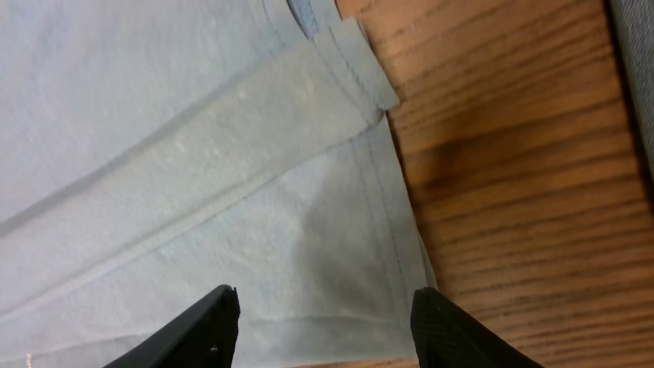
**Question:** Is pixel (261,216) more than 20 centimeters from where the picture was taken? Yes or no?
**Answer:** no

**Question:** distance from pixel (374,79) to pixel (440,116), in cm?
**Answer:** 2.8

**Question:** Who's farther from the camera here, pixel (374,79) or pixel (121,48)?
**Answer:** pixel (121,48)

